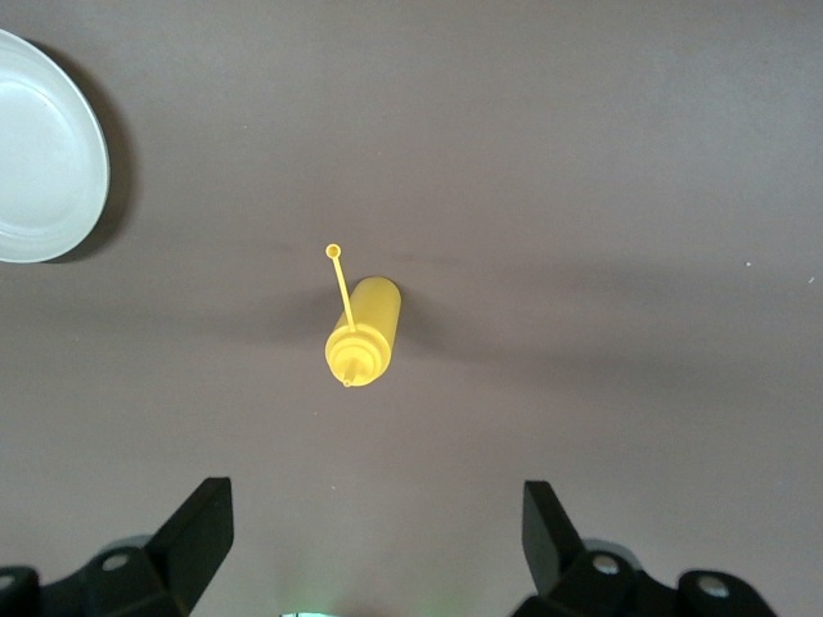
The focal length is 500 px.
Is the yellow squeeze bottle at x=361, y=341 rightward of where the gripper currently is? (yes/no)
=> No.
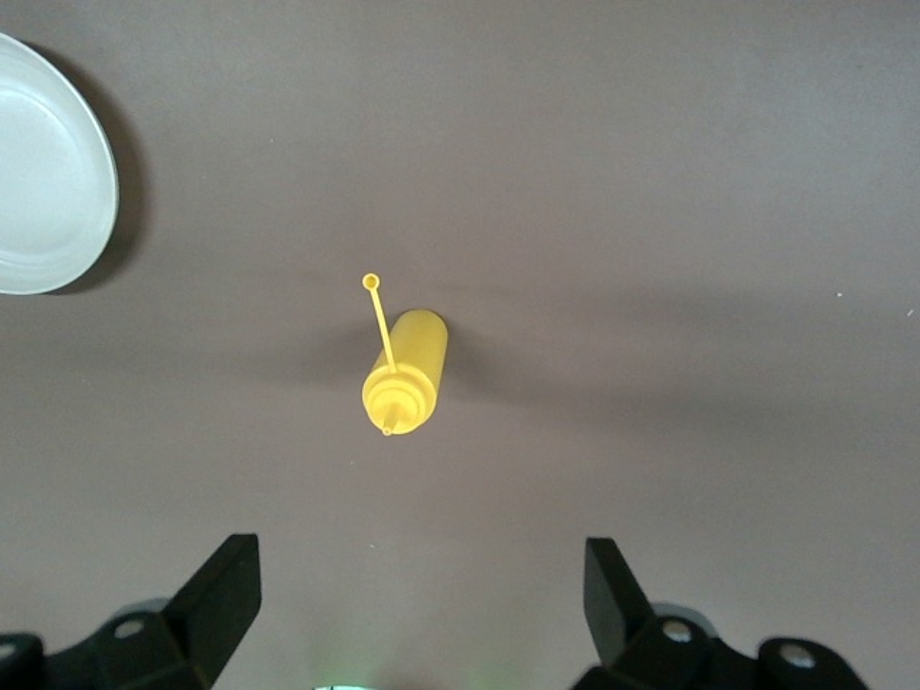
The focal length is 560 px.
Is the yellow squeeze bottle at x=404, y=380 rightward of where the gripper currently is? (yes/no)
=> No.
